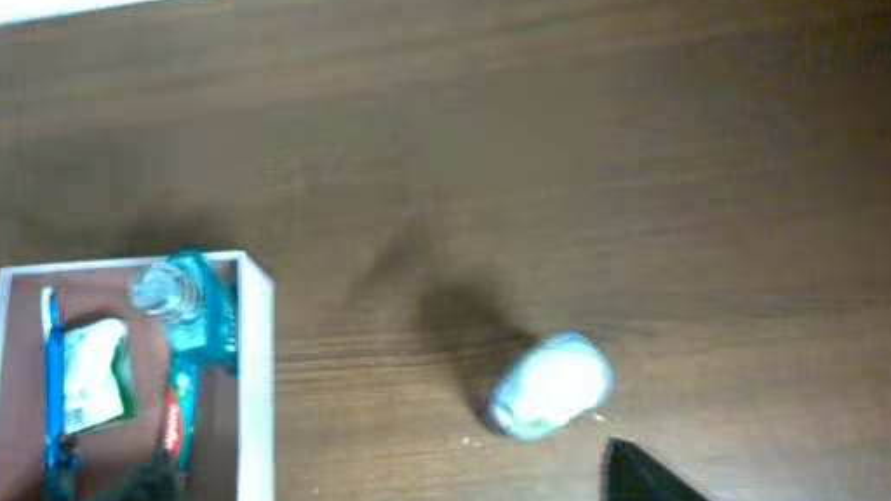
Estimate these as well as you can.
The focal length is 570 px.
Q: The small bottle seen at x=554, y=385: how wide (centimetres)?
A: 5 centimetres
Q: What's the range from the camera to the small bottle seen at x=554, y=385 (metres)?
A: 0.31 metres
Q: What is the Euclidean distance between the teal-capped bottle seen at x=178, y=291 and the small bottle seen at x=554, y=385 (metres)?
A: 0.22 metres
